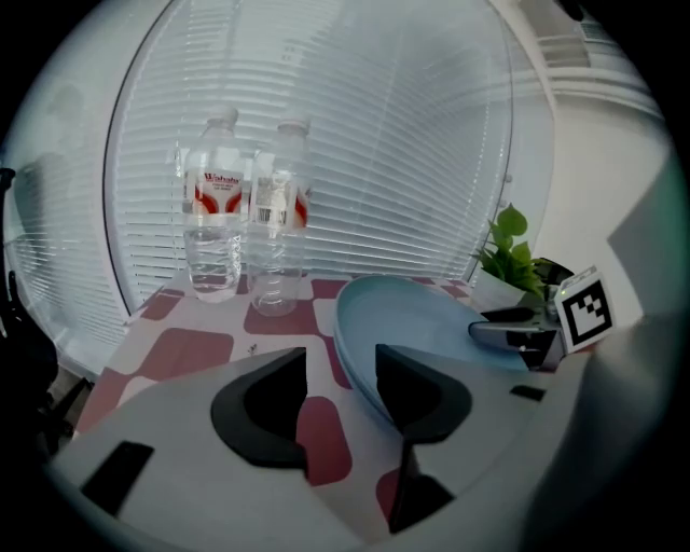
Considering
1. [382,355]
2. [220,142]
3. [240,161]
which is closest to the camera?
[382,355]

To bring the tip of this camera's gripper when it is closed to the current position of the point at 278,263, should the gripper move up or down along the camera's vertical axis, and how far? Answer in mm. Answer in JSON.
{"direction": "up", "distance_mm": 62}

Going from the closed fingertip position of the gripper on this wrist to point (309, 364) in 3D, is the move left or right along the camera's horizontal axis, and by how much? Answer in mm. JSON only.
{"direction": "left", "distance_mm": 39}

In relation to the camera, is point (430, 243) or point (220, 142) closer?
point (220, 142)

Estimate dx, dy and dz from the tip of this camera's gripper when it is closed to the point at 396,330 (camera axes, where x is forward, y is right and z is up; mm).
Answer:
(55, 49, -9)

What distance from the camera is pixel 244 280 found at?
0.233 metres

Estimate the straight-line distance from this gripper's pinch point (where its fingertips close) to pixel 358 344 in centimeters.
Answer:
3.6

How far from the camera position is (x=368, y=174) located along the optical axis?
0.968 feet

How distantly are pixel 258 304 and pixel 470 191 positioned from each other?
62.4cm

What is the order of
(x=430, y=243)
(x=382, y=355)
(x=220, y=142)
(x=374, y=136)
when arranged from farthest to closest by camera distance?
(x=430, y=243), (x=374, y=136), (x=220, y=142), (x=382, y=355)

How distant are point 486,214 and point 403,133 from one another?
1.530 feet

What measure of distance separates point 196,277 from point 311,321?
0.148 metres

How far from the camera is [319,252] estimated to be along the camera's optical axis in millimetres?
335

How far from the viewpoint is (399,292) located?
0.196 m

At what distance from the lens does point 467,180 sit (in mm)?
383

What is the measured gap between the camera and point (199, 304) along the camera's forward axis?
0.528ft

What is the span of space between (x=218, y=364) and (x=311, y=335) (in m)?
0.096

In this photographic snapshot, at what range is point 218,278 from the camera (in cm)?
16.3

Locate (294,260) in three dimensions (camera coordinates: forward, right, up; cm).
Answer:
(17.1, -5.2, 1.3)

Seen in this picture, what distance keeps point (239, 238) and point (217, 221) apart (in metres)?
0.031

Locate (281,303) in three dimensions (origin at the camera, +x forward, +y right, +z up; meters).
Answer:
(0.180, -0.072, -0.036)

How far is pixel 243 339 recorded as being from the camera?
5.57 inches

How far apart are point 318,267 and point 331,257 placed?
3.6 centimetres

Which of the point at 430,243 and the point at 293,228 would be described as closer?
the point at 293,228

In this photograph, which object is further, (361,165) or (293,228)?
(361,165)

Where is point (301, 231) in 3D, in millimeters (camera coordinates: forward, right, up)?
(159, -43, 42)

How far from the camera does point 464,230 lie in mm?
465
